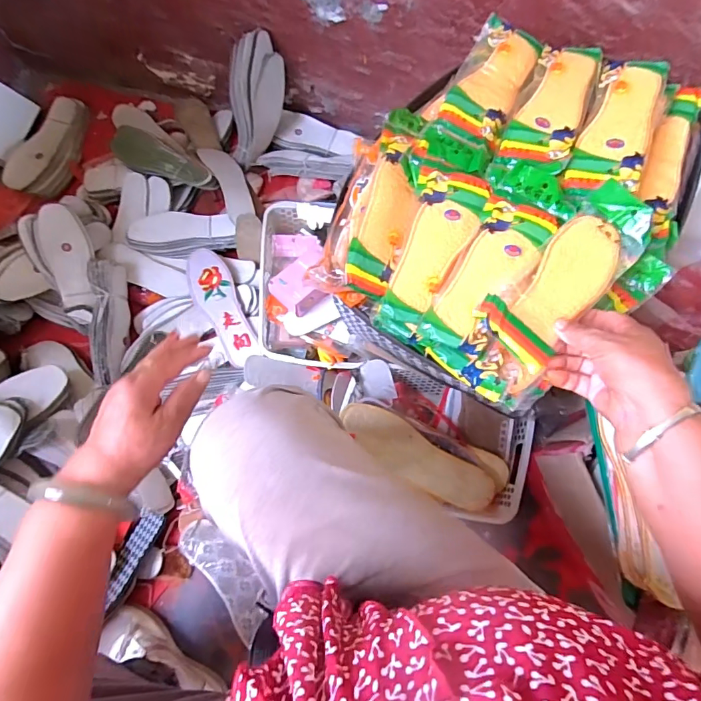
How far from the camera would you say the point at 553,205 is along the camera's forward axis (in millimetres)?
477

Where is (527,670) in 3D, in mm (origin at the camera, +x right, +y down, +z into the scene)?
(76, 138, 192)

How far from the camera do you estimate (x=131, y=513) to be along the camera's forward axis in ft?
1.116

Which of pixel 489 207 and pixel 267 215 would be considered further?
pixel 267 215

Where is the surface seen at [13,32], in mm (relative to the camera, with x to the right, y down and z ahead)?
(-700, -660, 929)

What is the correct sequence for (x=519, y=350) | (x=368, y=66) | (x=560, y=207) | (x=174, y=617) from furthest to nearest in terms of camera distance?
(x=368, y=66), (x=174, y=617), (x=560, y=207), (x=519, y=350)

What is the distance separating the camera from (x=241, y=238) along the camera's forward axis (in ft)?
2.767

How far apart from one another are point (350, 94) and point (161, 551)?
2.963 ft

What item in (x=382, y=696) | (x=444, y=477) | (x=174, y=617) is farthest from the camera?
(x=174, y=617)

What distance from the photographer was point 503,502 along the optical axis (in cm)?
68.5

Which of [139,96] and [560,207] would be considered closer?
[560,207]

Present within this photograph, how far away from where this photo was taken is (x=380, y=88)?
0.850 m

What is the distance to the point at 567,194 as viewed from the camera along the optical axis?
47.7 cm

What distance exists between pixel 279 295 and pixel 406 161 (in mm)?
316

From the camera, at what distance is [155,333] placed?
2.672ft

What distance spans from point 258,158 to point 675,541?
0.900 m

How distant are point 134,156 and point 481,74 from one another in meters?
0.665

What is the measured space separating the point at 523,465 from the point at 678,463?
0.391 meters

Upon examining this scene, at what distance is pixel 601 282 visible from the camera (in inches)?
17.11

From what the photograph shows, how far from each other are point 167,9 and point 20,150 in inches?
16.56

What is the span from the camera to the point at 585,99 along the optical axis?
508 millimetres

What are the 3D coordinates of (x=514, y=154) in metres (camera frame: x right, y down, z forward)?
(0.183, -0.218, 0.497)

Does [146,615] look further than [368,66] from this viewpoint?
No
